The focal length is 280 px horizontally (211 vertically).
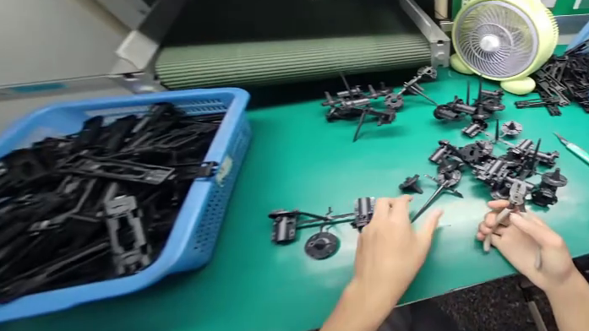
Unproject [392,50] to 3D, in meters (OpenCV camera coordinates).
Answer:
(0.142, -0.267, 0.461)

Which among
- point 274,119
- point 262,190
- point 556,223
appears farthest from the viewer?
point 274,119

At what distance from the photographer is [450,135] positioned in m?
0.434

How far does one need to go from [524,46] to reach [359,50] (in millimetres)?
297

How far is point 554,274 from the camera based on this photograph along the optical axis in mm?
225

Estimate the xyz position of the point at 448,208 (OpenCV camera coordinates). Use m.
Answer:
(0.187, 0.088, 0.355)

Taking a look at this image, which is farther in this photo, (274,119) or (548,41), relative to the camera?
(274,119)

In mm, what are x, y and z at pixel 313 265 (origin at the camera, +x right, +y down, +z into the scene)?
(25, 156, 396)

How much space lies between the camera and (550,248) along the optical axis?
0.722ft

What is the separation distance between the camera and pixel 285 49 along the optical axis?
0.532m

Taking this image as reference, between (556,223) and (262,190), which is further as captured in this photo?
(262,190)

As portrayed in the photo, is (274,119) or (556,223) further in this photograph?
(274,119)

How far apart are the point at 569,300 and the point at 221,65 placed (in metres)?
0.655

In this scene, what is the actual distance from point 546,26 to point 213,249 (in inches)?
25.11

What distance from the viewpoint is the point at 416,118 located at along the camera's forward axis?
1.586 ft

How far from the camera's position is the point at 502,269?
11.39 inches

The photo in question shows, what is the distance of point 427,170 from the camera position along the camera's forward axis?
406 mm

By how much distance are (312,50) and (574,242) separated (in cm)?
58.3

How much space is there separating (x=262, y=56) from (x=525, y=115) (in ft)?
1.626

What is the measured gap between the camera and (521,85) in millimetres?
417

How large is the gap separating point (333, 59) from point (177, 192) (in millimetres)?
326

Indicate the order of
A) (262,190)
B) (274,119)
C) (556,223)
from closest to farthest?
(556,223) < (262,190) < (274,119)

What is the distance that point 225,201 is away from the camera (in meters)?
0.488
